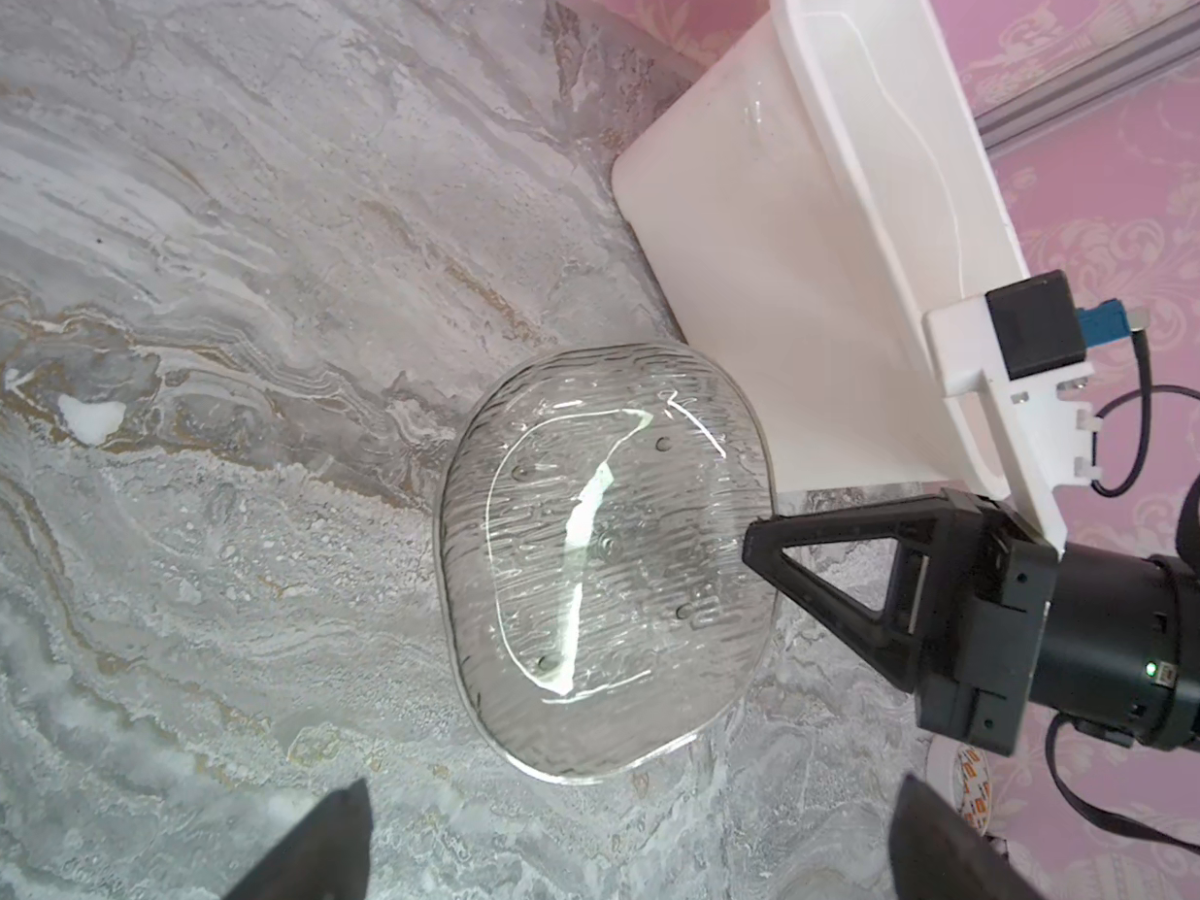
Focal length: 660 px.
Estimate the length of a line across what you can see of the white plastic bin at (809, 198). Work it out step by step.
Real size ≈ 27.5 cm
Edge pixels: (672, 307), (996, 187)
Size in the image = √((996 − 672)² + (307 − 187)²) = 346 px
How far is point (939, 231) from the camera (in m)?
0.55
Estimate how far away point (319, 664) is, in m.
0.30
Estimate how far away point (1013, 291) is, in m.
0.23
